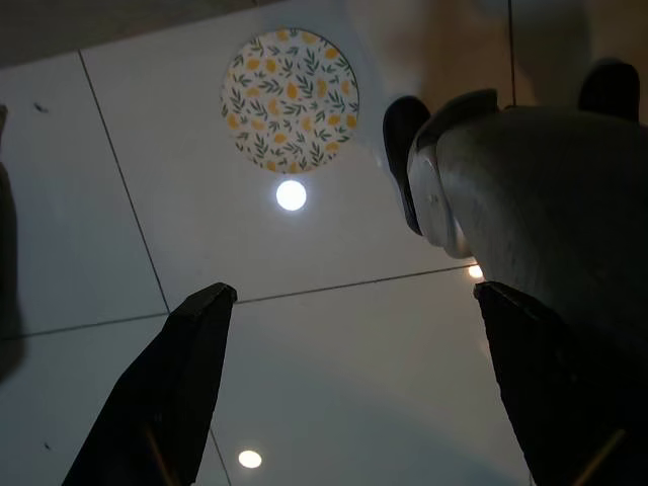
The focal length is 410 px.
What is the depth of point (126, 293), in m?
0.691
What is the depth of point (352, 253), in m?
0.659
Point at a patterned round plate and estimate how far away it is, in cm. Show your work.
Pixel: (292, 100)
Edges: (261, 34), (320, 165)
Apparent size = √((320 − 261)² + (165 − 34)²) = 144 px
Physical size ≈ 19.6 cm
Depth = focal length × physical size ÷ apparent size = 410 × 19.6 ÷ 144 = 55.8 cm
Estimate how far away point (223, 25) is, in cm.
56.0
